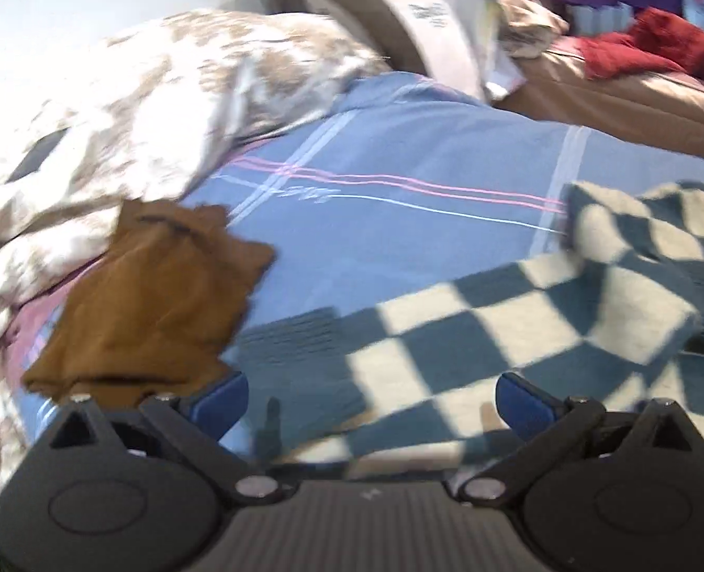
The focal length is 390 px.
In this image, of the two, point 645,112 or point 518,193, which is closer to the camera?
point 518,193

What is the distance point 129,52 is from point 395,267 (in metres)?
0.467

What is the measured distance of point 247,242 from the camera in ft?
1.125

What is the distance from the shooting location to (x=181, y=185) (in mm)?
436

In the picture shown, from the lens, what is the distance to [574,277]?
238 mm

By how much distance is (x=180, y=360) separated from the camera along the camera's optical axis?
0.727ft

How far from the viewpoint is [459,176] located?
37.4 centimetres

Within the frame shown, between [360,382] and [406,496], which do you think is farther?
[360,382]

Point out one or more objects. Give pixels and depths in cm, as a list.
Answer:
- folded brown cloth [157,300]: 24.1 cm
- floral quilt [120,117]: 36.9 cm

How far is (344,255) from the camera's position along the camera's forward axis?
319mm

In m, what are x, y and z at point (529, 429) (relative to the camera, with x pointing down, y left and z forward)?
(0.046, -0.056, 0.109)

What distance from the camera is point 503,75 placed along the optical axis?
2.998ft

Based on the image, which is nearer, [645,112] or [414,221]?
[414,221]

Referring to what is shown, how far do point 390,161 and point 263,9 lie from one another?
63.1cm

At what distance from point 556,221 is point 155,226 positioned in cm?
36.2

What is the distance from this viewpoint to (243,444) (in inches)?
7.90

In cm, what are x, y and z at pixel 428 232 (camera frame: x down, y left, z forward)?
(-4.5, -6.4, 32.0)

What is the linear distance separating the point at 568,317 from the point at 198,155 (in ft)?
1.445
